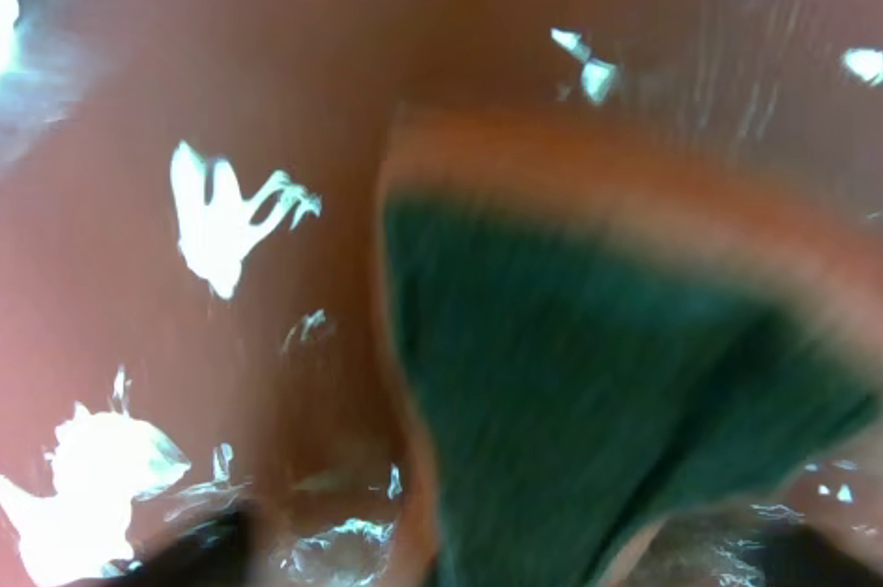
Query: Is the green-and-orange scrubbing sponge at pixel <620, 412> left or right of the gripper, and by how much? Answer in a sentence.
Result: The left/right gap between the gripper fingers and the green-and-orange scrubbing sponge at pixel <620, 412> measures 1.5 cm right.
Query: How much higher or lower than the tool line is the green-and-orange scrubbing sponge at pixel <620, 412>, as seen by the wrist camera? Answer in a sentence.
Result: Viewed through the wrist-mounted camera, the green-and-orange scrubbing sponge at pixel <620, 412> is displaced vertically from the gripper's boresight by 2.7 cm up.
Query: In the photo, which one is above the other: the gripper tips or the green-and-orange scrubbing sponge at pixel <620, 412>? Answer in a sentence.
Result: The green-and-orange scrubbing sponge at pixel <620, 412> appears above the gripper tips in the photo.
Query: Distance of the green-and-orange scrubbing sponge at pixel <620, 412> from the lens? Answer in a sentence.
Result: From where the picture was taken, the green-and-orange scrubbing sponge at pixel <620, 412> is about 7.9 cm away.
